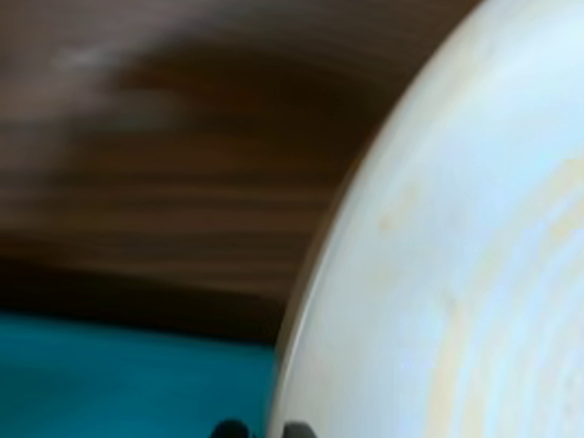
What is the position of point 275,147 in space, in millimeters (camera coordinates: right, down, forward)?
(-6, -25, 247)

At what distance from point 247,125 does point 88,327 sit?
86mm

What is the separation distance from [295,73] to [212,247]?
6.7 cm

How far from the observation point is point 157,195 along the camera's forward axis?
0.23 m

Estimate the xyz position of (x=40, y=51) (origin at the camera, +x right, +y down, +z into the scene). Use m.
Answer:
(-0.077, -0.052, 0.213)

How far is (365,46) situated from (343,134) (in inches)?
1.27

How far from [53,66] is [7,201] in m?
0.04

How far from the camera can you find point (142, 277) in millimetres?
234

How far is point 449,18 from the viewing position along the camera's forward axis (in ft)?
0.88

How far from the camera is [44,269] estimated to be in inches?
8.74

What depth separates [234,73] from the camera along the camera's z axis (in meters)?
0.24

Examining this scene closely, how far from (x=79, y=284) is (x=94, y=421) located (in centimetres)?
4.6

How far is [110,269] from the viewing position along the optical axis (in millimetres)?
230

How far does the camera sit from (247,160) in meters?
0.24

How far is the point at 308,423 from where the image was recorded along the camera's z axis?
0.10 m

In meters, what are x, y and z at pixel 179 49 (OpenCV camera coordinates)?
(-0.037, -0.056, 0.230)

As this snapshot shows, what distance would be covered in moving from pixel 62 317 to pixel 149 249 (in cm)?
3.5

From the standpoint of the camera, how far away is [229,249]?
0.24 m
